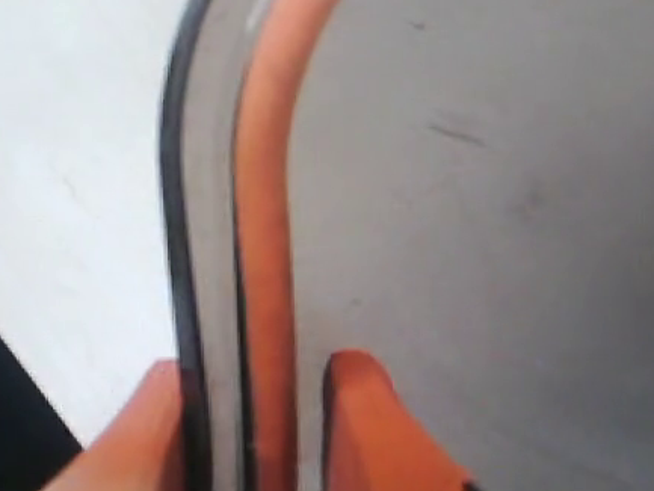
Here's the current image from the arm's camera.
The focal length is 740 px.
please estimate depth for pixel column 95, row 62
Answer in a sentence. In this image, the depth of pixel column 95, row 62 is roughly 212 millimeters.
What distance separates pixel column 182, row 476 from pixel column 67, row 310? Answer in a sentence. The vector from pixel column 182, row 476 to pixel column 67, row 310 has a length of 152 millimeters.
From this vantage point, how far off is pixel column 121, row 224? Answer in a sentence. From where the picture was taken, pixel column 121, row 224 is about 226 millimeters away.
Give me the range from the camera to pixel column 120, row 464. Answer in a sentence. Seen from the camera, pixel column 120, row 464 lies at a depth of 83 millimeters.
I need to know: is pixel column 67, row 310 nearer the camera than pixel column 182, row 476 is? Nope
So how far away from us is pixel column 107, row 469 in this picture? Answer in a sentence. Pixel column 107, row 469 sits 82 millimeters from the camera.
Estimate the distance between the camera and pixel column 52, row 33. Answer in a sentence. By my estimate, pixel column 52, row 33 is 213 millimeters from the camera.
